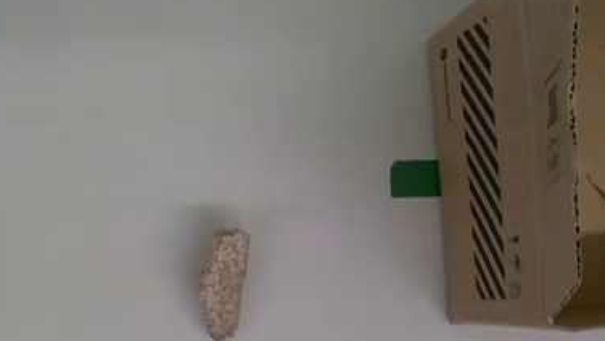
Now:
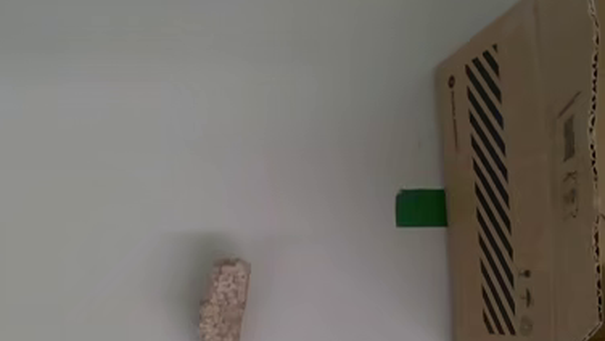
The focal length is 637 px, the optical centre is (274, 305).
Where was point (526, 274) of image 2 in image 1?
[515, 239]
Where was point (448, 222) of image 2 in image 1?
[441, 192]
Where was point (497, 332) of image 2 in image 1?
[489, 297]
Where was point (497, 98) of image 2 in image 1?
[487, 69]
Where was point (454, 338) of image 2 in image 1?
[448, 305]
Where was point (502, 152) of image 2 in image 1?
[492, 121]
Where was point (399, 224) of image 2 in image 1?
[394, 195]
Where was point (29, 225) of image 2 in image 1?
[36, 199]
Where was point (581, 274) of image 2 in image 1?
[565, 236]
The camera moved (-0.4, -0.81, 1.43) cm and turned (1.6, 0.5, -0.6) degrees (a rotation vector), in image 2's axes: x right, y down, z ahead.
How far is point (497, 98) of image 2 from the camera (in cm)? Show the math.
Match in image 1: (487, 69)
Lens distortion: small
Without the rotation = (487, 69) rotated by (-1.6, -0.5, 0.6) degrees = (481, 92)
Parallax in x = 481 - 497 = -16 px
Pixels from centre = 481 - 274 = 207 px
Depth = (focal length × move right - pixels from centre × move ahead) / parallax = (637 × (-0.4) - 207 × 1.43) / (-16) = (-254.8 - 296.01) / (-16) = -550.81 / (-16) = 34.4 cm
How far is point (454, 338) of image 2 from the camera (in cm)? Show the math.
Match in image 1: (448, 305)
Lens distortion: small
Without the rotation = (448, 305) rotated by (-1.6, -0.5, 0.6) degrees = (442, 325)
Parallax in y = 325 - 338 = -13 px
Pixels from centre = 325 - 305 = 20 px
Depth = (focal length × move down - pixels from centre × move ahead) / parallax = (637 × (-0.81) - 20 × 1.43) / (-13) = (-515.97 - 28.6) / (-13) = -544.57 / (-13) = 41.9 cm
